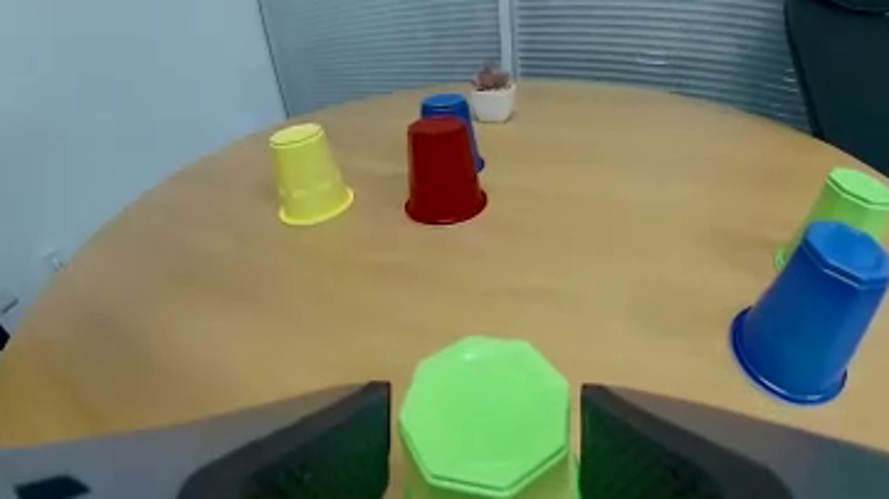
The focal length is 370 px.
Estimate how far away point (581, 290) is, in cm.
23.8
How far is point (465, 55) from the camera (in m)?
1.09
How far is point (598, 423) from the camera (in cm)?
9.3
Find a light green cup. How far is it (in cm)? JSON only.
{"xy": [487, 455], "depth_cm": 9.5}
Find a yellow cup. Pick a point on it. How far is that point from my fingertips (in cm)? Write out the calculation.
Where the fingertips would meet: pixel (452, 376), depth ~ 10.7 cm
Yellow cup: pixel (309, 171), depth ~ 31.6 cm
Ahead = object depth - fingertip depth = 31.6 - 10.7 = 20.9 cm
Right of the fingertips ~ -14.1 cm
Down from the fingertips ~ -8.0 cm
Total distance = sqrt(ahead**2 + right**2 + down**2) = sqrt(20.9**2 + (-14.1)**2 + (-8.0)**2) = 26.5 cm
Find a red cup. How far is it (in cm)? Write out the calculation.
Location: (445, 171)
Opposite edges: (445, 117), (445, 223)
Size in pixels = 223 - 117 = 106 px
Real size ~ 8.9 cm
Distance = focal length * real size / size in pixels = 370 * 8.9 / 106 = 31.1 cm
